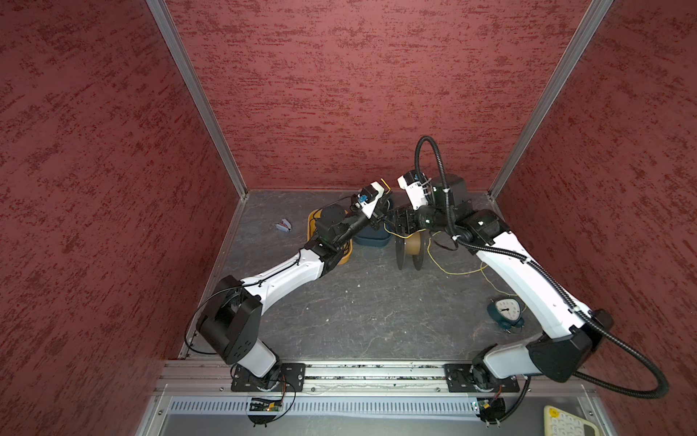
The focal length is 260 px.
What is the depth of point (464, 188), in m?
0.526
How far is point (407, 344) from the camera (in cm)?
82.0
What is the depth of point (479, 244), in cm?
49.3
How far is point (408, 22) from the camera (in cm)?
74.3
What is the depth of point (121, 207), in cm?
62.9
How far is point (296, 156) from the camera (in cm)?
112.1
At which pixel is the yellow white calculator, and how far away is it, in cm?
(557, 422), 67.7 cm
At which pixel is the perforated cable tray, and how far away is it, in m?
(238, 408), 0.722 m
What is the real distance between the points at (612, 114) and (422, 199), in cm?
56.3
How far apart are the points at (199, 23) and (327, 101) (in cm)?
41.7
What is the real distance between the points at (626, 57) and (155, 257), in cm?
134.6
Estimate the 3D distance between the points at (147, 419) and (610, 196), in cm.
137.9
